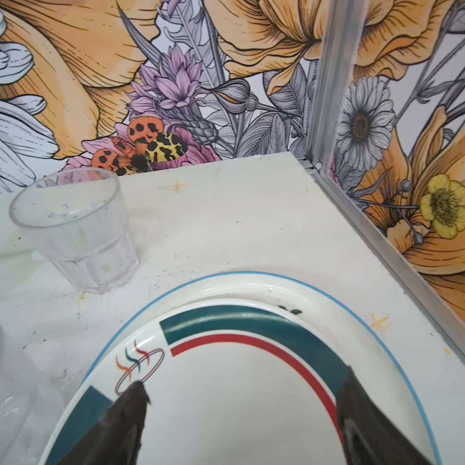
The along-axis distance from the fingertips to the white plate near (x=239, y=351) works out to 7cm.
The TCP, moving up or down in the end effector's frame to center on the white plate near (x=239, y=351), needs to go 5cm down.
